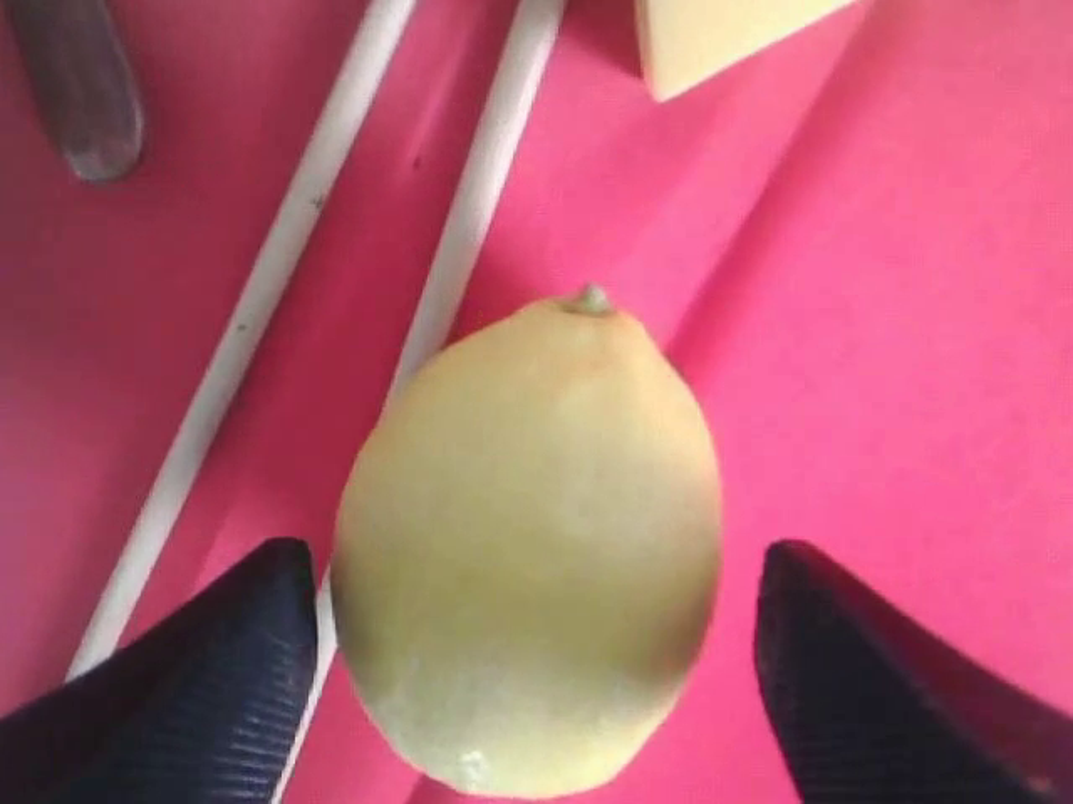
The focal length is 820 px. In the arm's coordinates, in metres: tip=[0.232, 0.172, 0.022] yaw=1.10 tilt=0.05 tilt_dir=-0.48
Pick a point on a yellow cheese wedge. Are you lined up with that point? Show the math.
Yellow cheese wedge: at (691, 37)
Spot straight below the gripper: (543, 600)
Error right in the picture ≈ 0.015 m
Error up in the picture ≈ 0.076 m
Picture right, in the arm's axes = (cos(yaw), sin(yaw)) = (cos(1.10), sin(1.10)) = (0.454, 0.891)
Picture up, in the arm's axes = (-sin(yaw), cos(yaw)) = (-0.891, 0.454)
Move = error right × picture right + error up × picture up = 0.015 × (0.454, 0.891) + 0.076 × (-0.891, 0.454) = (-0.061, 0.048) m
New position = tip + move = (0.232, 0.172) + (-0.061, 0.048) = (0.171, 0.220) m
Distance to move = √((-0.061)² + 0.048²) = 0.078 m
Lined up (within 0.02 m)? 0.078 ≥ 0.02, so no
